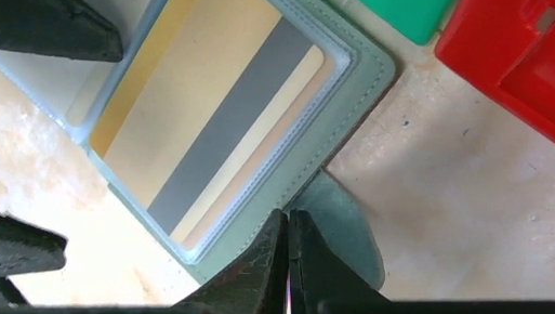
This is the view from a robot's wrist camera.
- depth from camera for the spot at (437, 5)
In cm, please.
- about 8.7 centimeters
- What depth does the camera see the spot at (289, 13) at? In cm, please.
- about 13.8 centimeters
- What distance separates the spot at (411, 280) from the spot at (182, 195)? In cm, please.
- about 8.2 centimeters
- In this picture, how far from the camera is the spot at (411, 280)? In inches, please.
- about 5.6 inches
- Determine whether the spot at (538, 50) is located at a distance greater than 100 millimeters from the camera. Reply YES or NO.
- NO
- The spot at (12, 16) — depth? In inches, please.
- about 5.8 inches
